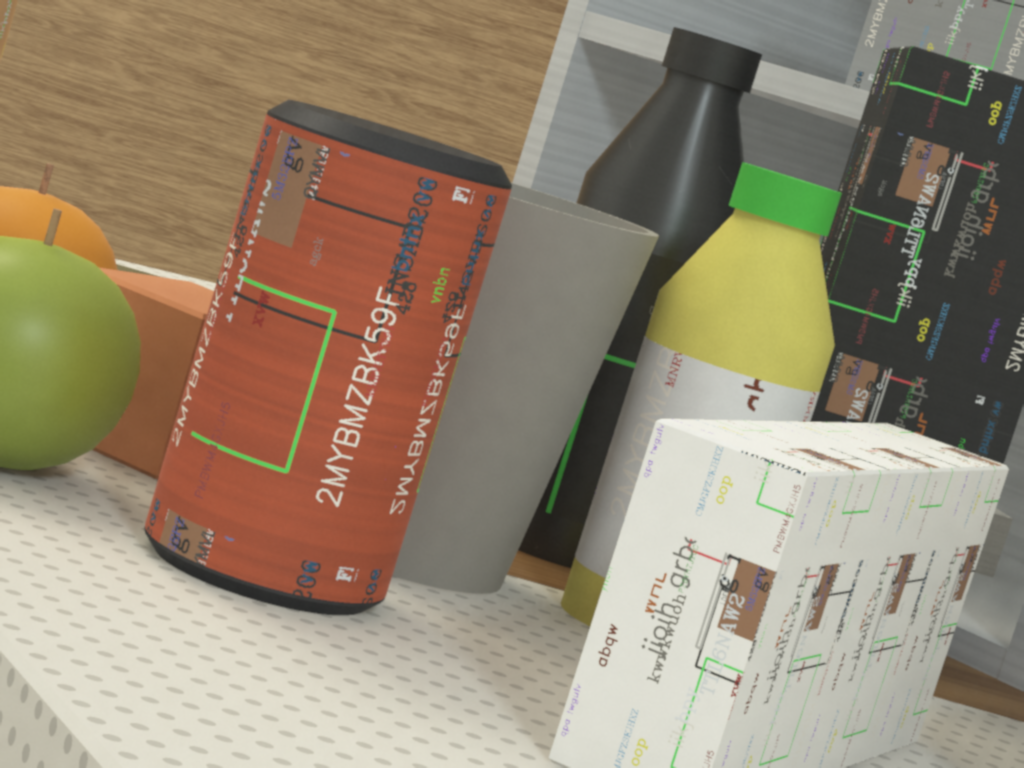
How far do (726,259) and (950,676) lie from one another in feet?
0.61

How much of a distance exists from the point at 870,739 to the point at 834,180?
0.53 meters

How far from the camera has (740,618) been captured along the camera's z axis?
578mm

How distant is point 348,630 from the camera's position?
663 millimetres

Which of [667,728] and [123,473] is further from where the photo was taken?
[123,473]

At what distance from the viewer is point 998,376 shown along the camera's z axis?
0.82m

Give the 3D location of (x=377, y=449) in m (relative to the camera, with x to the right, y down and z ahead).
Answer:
(-0.034, 0.017, 0.662)

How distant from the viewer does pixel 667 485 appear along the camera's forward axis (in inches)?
23.06

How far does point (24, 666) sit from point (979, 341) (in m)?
0.38

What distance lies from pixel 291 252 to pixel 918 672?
20.8 cm

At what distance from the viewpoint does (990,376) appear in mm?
821

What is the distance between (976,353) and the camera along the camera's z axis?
821 millimetres

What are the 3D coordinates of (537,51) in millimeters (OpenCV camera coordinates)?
(42, -544, 4289)

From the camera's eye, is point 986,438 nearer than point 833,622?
No

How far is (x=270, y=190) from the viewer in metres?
0.66

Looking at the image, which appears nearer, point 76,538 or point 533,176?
point 76,538

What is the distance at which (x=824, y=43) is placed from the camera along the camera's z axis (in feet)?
3.77
